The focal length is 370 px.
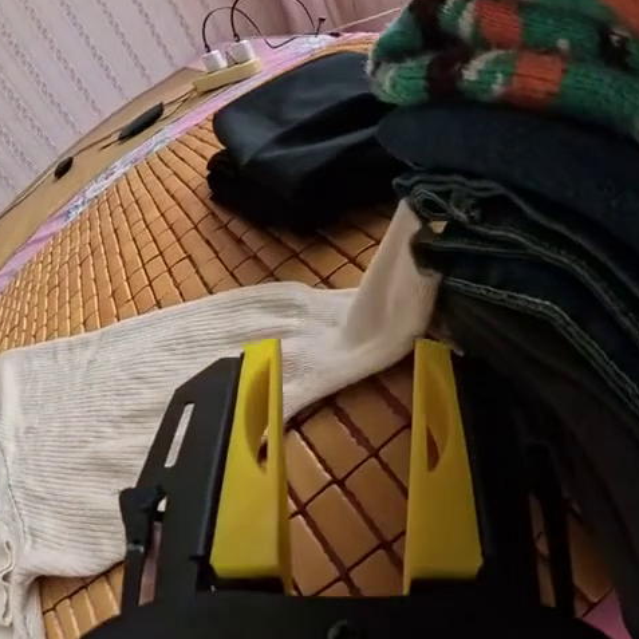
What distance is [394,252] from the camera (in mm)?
209

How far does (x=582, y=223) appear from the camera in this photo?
9.6cm

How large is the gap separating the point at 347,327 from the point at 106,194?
2.271 feet

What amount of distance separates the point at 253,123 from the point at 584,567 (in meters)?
0.488

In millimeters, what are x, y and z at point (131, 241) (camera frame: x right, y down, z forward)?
(-267, -111, 496)

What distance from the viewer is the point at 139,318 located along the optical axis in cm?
36.1

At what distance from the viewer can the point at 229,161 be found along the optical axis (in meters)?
0.364

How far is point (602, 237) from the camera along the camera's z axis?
0.090 m

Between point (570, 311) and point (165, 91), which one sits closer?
point (570, 311)

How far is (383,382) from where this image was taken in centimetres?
22.7

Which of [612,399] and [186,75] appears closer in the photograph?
[612,399]

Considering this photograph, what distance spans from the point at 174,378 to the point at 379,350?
0.549 feet

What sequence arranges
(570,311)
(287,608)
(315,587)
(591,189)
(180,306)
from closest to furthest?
(287,608) → (591,189) → (570,311) → (315,587) → (180,306)

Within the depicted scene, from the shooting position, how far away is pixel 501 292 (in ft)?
0.447

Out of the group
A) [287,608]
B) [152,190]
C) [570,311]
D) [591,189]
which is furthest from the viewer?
[152,190]

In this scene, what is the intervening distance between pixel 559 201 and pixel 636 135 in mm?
34

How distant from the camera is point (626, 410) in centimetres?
8.7

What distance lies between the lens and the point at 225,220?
421 mm

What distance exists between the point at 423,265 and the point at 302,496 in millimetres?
146

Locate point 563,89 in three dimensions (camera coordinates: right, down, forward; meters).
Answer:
(0.077, -0.076, 0.093)

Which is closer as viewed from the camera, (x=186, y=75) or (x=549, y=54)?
(x=549, y=54)

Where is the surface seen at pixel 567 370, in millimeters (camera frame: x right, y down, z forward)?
(82, 16, 107)

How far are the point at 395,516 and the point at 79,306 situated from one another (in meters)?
0.476
